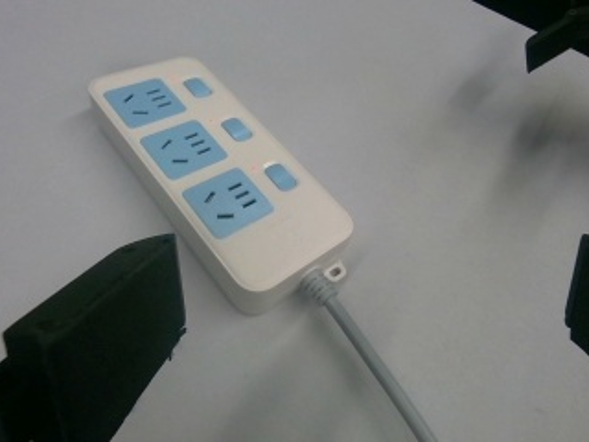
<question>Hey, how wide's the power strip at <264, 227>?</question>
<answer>74 millimetres</answer>
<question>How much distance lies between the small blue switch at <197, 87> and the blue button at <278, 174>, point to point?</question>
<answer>81 millimetres</answer>
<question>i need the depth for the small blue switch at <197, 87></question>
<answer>244 millimetres</answer>
